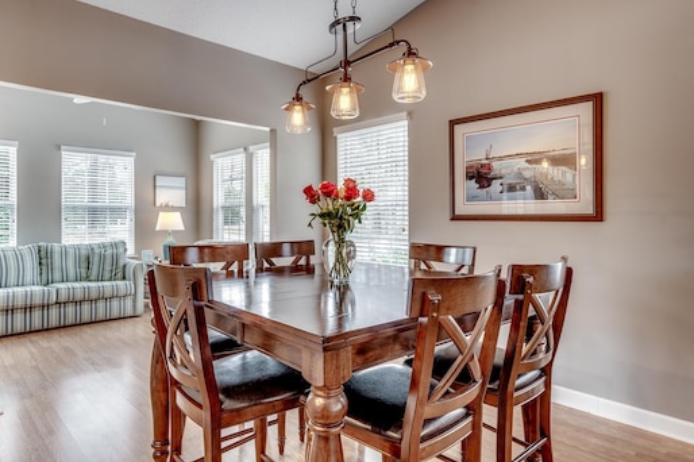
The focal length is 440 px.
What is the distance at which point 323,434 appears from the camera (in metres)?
1.33

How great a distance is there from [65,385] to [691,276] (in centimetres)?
410

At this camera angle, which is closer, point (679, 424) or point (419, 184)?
point (679, 424)

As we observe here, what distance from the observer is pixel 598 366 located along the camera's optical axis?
287 centimetres

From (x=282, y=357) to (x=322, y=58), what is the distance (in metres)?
3.41

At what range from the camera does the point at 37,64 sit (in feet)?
9.12

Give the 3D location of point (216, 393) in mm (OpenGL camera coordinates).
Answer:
(-442, -548, -1487)

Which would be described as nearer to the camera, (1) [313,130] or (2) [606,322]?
(2) [606,322]

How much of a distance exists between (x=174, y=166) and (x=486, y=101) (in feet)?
17.1

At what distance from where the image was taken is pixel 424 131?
12.0 feet

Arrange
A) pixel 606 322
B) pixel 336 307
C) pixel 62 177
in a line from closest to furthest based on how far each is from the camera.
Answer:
pixel 336 307, pixel 606 322, pixel 62 177

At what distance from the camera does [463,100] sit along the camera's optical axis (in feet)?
11.1

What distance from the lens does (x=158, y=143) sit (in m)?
6.64

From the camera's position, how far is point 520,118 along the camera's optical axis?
3080 millimetres

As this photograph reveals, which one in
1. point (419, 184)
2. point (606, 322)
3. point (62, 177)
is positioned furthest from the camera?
point (62, 177)

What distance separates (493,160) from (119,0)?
2908 millimetres

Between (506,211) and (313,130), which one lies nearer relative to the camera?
(506,211)

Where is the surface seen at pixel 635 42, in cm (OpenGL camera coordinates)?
(171, 112, -260)

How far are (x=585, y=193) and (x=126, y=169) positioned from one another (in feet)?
19.7

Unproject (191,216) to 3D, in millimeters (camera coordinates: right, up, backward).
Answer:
(-2557, 239, -7052)

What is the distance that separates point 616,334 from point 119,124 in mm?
6440

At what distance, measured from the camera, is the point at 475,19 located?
129 inches

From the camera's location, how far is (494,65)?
10.5 ft
